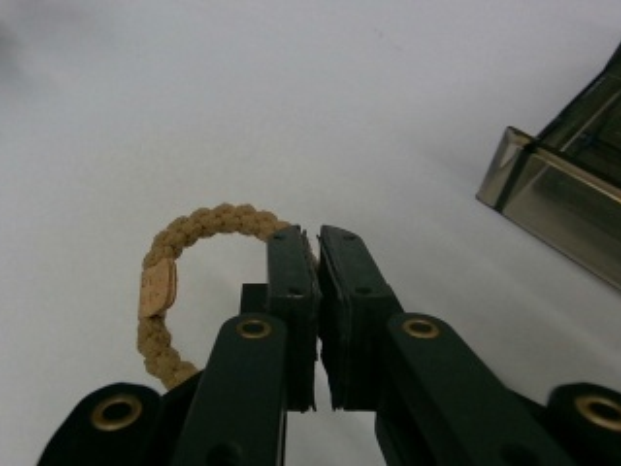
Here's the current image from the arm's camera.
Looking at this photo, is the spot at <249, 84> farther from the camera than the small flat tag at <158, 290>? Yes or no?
Yes.
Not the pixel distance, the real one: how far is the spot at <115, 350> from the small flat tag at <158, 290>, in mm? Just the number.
96
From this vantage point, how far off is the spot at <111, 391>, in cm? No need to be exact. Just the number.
6
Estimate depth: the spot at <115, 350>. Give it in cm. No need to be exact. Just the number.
18
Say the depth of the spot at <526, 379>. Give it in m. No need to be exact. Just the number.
0.16
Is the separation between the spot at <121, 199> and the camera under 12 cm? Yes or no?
No.
